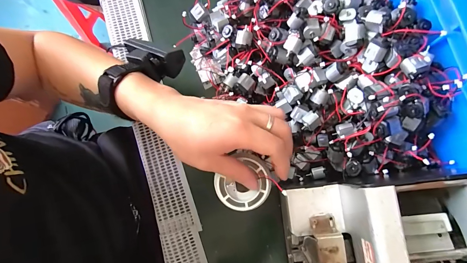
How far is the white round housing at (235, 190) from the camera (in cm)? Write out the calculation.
Edges: (243, 151), (243, 211)
Physical span ≈ 6.4 cm
Span in pixels = 211 − 151 = 60 px
Focal length ≈ 260 px
Depth = focal length × physical span ÷ span in pixels = 260 × 6.4 ÷ 60 = 27.7 cm
